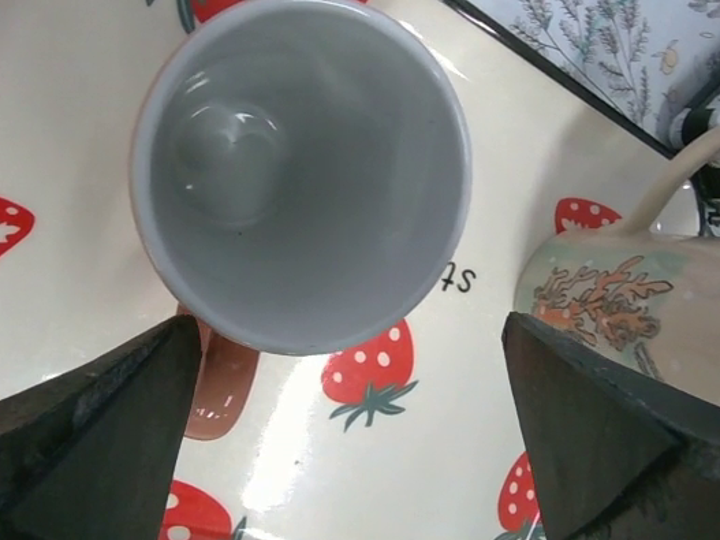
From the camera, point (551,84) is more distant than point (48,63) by 80 millimetres.
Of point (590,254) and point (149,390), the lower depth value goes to point (149,390).
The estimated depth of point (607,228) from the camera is 272 millimetres.
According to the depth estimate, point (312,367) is 257 millimetres from the camera.
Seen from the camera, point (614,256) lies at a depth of 249 millimetres.
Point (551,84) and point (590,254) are 82 millimetres apart.
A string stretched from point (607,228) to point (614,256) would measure 28 millimetres.
